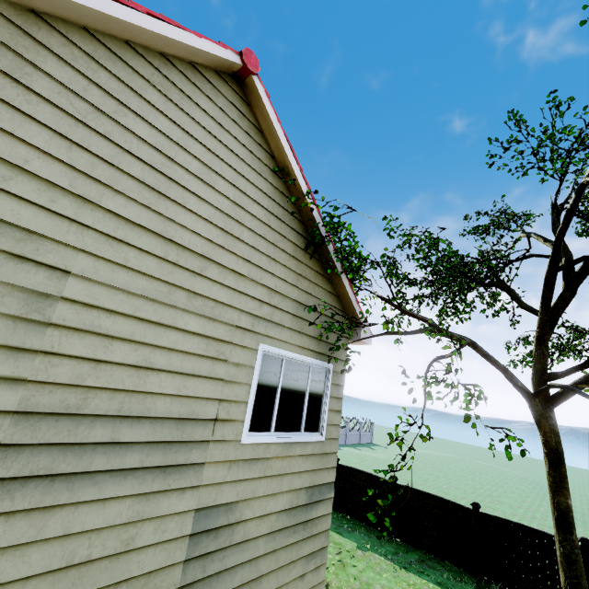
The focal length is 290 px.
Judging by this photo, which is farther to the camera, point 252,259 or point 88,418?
point 252,259

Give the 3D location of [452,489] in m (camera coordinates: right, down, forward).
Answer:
(10.89, 13.44, 20.33)

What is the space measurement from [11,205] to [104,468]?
8.39 feet

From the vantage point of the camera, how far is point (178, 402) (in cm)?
348

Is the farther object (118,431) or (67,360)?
(118,431)

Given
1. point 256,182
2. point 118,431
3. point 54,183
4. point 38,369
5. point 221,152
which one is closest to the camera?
point 38,369

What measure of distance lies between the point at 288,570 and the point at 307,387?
8.82 feet

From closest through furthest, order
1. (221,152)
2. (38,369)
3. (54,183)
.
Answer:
(38,369) → (54,183) → (221,152)

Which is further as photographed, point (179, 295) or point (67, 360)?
point (179, 295)

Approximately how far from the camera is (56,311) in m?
2.71

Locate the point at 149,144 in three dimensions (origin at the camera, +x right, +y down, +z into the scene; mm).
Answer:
(-1724, -1789, 3502)

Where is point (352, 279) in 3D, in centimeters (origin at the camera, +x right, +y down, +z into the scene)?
(107, -28, 550)

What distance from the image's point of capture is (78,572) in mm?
2660

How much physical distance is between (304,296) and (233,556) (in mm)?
3834

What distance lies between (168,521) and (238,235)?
3.62 m

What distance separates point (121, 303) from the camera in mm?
3123

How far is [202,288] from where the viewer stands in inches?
151

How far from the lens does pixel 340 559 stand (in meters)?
9.31

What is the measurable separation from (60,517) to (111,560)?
2.37 ft

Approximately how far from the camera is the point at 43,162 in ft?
8.96

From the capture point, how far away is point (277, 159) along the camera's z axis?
16.8ft

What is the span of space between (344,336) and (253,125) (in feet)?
14.2

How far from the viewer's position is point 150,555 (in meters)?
3.11
